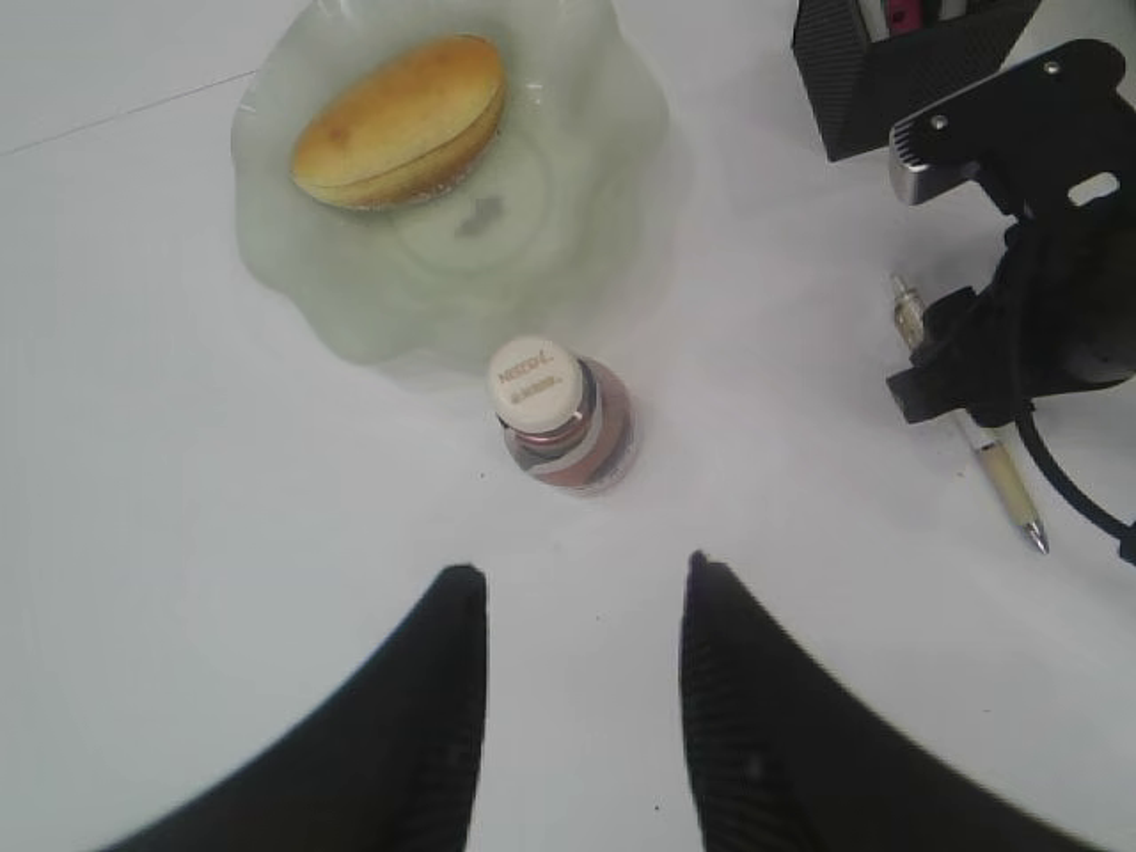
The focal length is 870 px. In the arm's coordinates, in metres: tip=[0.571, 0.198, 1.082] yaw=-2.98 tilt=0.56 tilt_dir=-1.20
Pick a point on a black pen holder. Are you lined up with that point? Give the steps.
Black pen holder: pixel (865, 84)
Spot straight below the gripper: (657, 574)
Gap right in the picture ≈ 0.095 m
Gap up in the picture ≈ 0.215 m
Picture right, in the arm's axes = (cos(yaw), sin(yaw)) = (cos(-2.98), sin(-2.98)) = (-0.987, -0.161)
Picture up, in the arm's axes = (-sin(yaw), cos(yaw)) = (0.161, -0.987)
Move = gap right · picture right + gap up · picture up = 0.095 · (-0.987, -0.161) + 0.215 · (0.161, -0.987) = (-0.059, -0.228) m
Goal = tip + move = (0.571, 0.198) + (-0.059, -0.228) = (0.512, -0.030) m
Distance to move = √((-0.059)² + (-0.228)²) = 0.236 m
Lined up (within 0.02 m)? 0.236 ≥ 0.02, so no
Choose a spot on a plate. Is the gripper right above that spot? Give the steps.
Plate: pixel (455, 274)
Spot straight below the gripper: (657, 574)
Gap right in the picture ≈ -0.108 m
Gap up in the picture ≈ 0.158 m
Picture right, in the arm's axes = (cos(yaw), sin(yaw)) = (cos(-2.98), sin(-2.98)) = (-0.987, -0.161)
Picture up, in the arm's axes = (-sin(yaw), cos(yaw)) = (0.161, -0.987)
Move = gap right · picture right + gap up · picture up = -0.108 · (-0.987, -0.161) + 0.158 · (0.161, -0.987) = (0.132, -0.139) m
Goal = tip + move = (0.571, 0.198) + (0.132, -0.139) = (0.703, 0.059) m
Distance to move = √(0.132² + (-0.139)²) = 0.192 m
Lined up (within 0.02 m)? 0.192 ≥ 0.02, so no
